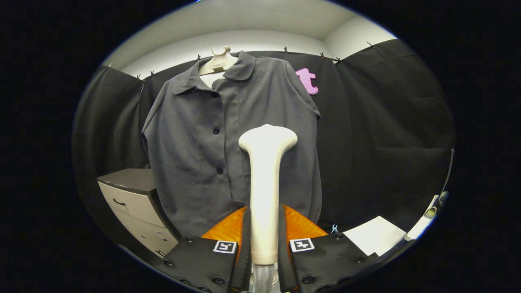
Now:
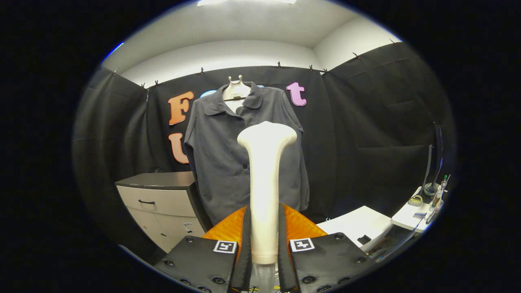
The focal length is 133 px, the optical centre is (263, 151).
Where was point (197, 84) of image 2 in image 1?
hidden
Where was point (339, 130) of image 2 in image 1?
[355, 125]
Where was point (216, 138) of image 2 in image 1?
[181, 125]
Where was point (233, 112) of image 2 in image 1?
[208, 87]
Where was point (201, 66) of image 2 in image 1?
[199, 53]
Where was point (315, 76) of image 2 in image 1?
[327, 64]
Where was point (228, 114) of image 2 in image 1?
[199, 90]
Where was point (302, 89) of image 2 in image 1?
[313, 76]
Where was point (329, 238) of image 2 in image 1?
on the gripper
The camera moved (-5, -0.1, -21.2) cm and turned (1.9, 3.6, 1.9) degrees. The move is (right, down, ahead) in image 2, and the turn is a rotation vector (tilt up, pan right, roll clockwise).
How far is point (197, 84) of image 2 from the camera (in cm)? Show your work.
Same point in image 1: hidden, so can't triangulate
Depth ≈ 109.3 cm
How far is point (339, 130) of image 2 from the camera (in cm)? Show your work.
Same point in image 1: (355, 125)
Lens distortion: too large to triangulate
Depth ≈ 120.6 cm
